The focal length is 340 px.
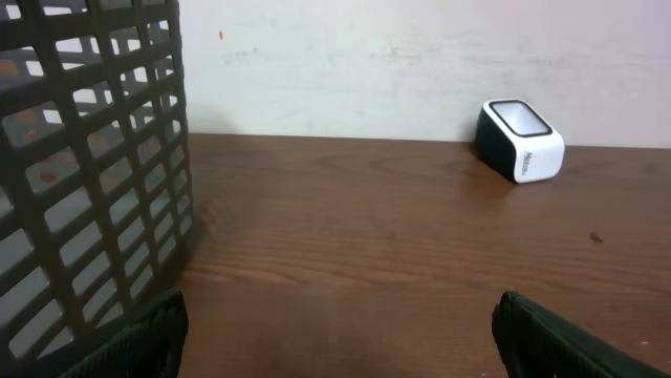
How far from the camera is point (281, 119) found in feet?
1.967

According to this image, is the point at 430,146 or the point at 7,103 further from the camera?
the point at 430,146

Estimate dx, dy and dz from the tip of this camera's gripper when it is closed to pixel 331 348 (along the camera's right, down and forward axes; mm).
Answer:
(-4, 90, 169)

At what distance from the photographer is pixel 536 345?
0.247 ft

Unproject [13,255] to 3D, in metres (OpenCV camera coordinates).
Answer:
(-0.145, 0.030, 0.151)

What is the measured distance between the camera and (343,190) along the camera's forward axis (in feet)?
1.529

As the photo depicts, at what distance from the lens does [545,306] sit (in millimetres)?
304

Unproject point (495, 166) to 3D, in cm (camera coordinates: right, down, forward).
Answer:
(24.2, -3.6, 52.1)

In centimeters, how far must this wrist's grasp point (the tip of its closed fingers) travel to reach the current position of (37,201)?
14.9

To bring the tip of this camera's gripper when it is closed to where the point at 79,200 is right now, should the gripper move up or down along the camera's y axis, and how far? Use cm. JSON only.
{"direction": "up", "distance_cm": 2.8}

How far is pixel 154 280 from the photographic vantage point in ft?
0.913

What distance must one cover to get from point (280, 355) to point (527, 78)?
0.561 m

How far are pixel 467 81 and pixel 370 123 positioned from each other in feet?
0.568

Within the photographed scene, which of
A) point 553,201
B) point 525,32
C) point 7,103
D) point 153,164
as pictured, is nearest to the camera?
point 7,103

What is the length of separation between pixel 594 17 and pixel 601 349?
63.7 cm

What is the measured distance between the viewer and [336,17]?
1.688 ft

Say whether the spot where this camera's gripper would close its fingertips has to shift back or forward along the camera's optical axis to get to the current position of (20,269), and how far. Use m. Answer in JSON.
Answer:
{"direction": "forward", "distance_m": 0.056}

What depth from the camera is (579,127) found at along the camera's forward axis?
602 mm

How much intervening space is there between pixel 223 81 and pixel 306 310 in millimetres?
428

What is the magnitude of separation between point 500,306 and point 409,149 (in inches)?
19.89

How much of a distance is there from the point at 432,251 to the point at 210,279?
0.745 ft

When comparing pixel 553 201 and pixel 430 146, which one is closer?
pixel 553 201

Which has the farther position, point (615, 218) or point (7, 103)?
point (615, 218)

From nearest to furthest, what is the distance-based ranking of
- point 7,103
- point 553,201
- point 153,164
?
point 7,103 < point 153,164 < point 553,201

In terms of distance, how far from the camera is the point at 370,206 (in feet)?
1.426

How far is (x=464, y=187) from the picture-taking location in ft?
1.572

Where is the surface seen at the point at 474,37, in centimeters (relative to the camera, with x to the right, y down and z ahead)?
(21.3, -23.7, 52.7)
